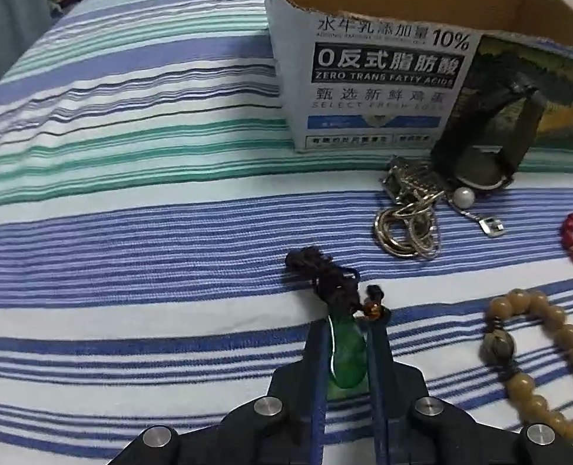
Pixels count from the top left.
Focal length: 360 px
Input: I'd like the distance from the camera to the green jade pendant at x=349, y=355. Reply in plain English.
Output: Maybe 114 mm.
Input: Pixel x=321, y=17 — depth? Reply in plain English.
Output: I'd estimate 135 mm.
Input: Please tell me the depth of the open cardboard box at x=377, y=55 as seen from the camera. Reply in plain English.
Output: It's roughly 151 mm from the lens.
Input: Depth check: which is nearer the camera, pixel x=40, y=309 or pixel x=237, y=178? Reply in plain English.
Output: Pixel x=40, y=309 is closest.
